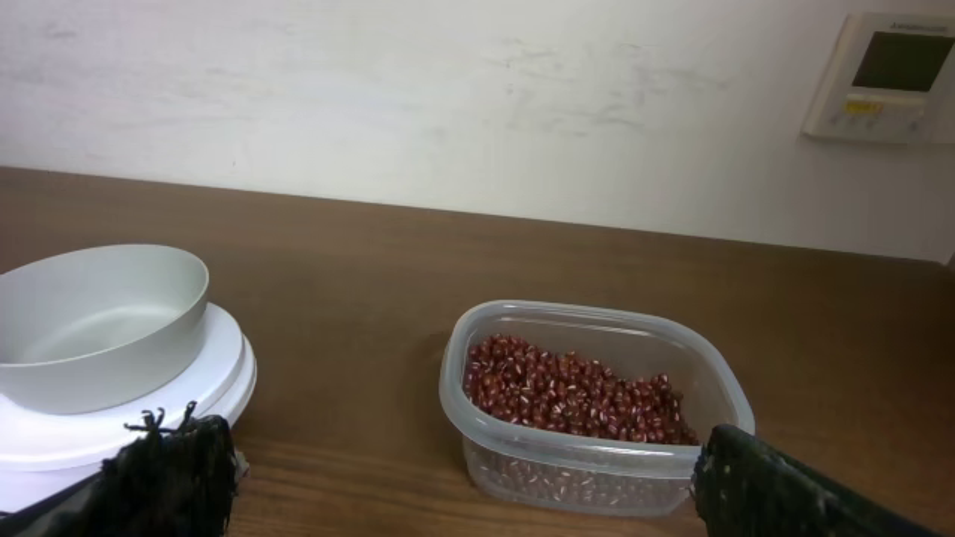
Question: How much approach distance remains between the fingertips and the bowl @ 100,305? [inches] Roughly is fine.
Answer: Counting only the direction the gripper points, the bowl @ 100,305 is ahead of the jaw tips by 8 in.

Question: The bowl @ 100,305 - right of the hand or not? Yes or no?
Answer: No.

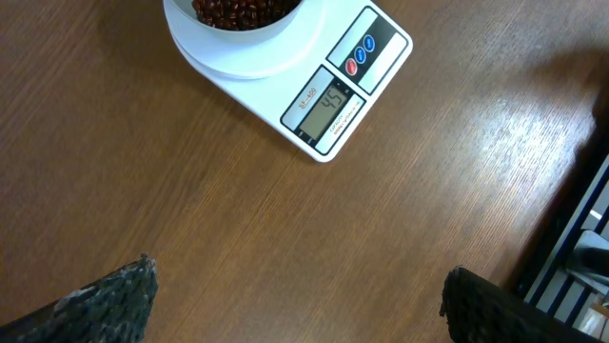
Question: How much approach distance remains between the fingertips and the scale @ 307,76? [inches] Roughly is fine.
Answer: Counting only the direction the gripper points, the scale is ahead of the jaw tips by 9 in.

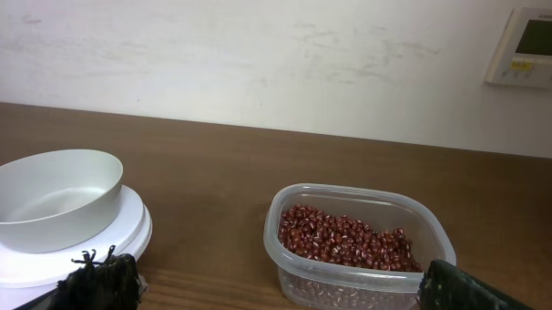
Question: How much approach distance remains between the fingertips and the white bowl @ 56,186? [inches] Roughly is fine.
Answer: Counting only the direction the gripper points, the white bowl @ 56,186 is ahead of the jaw tips by 8 in.

